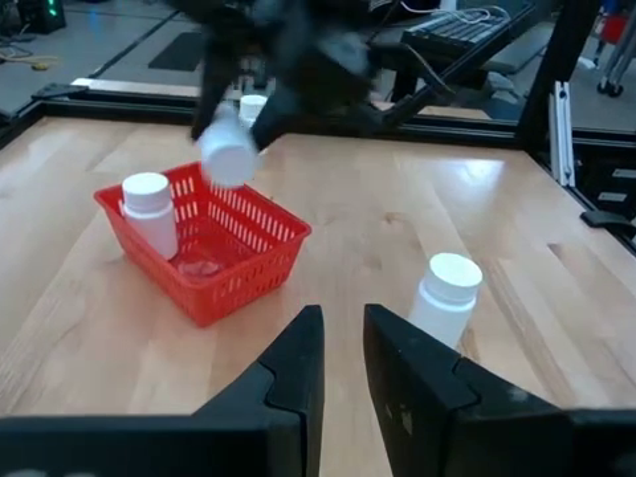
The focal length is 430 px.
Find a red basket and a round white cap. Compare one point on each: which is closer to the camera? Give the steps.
Red basket: at (239, 232), depth: about 40.4 cm
Round white cap: at (453, 273), depth: about 28.8 cm
Depths: 28.8 < 40.4
Closer: round white cap
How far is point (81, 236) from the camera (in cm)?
40.2
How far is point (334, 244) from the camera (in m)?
0.425
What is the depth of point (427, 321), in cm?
29.8
